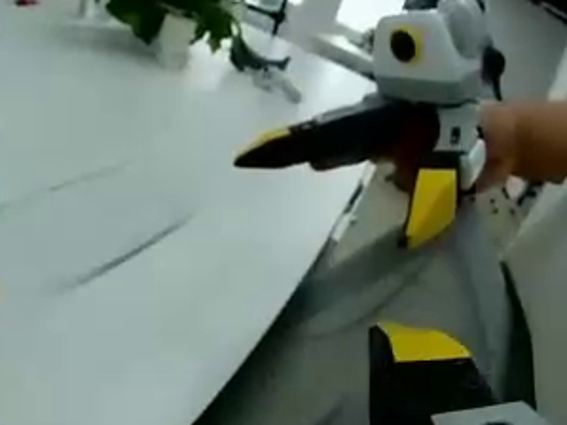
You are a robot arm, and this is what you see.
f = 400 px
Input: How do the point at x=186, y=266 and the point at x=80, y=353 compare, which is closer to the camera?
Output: the point at x=80, y=353
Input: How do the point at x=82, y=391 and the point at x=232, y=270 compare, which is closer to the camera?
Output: the point at x=82, y=391
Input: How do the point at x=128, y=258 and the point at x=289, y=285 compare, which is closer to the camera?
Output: the point at x=128, y=258
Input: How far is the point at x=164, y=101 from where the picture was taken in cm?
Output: 64.0 centimetres
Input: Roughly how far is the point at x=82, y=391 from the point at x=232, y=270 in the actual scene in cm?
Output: 19.0 centimetres
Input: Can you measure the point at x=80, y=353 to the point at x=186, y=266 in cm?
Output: 13.7 centimetres
